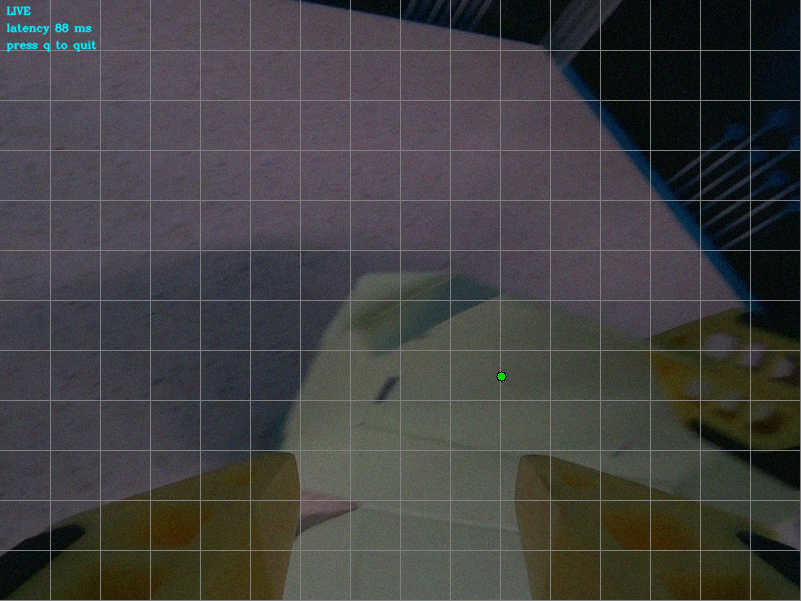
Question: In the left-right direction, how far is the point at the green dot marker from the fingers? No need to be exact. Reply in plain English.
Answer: The off-center distance of the point at the green dot marker from the gripper centerline is 0.04 meters to the right.

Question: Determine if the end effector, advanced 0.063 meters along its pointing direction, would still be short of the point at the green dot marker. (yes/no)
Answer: yes

